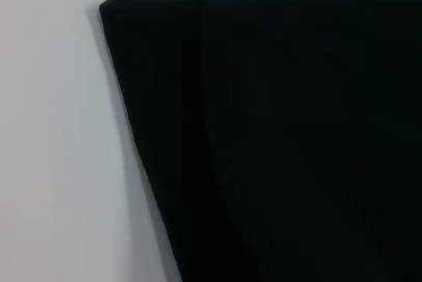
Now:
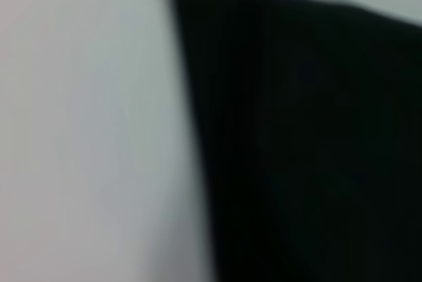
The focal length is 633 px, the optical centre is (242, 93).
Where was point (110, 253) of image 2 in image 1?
out of view
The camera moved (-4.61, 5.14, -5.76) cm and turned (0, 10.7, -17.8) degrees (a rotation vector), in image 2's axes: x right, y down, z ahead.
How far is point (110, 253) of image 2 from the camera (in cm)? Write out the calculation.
Same point in image 1: out of view, so can't triangulate
Depth by eye: about 22.2 cm
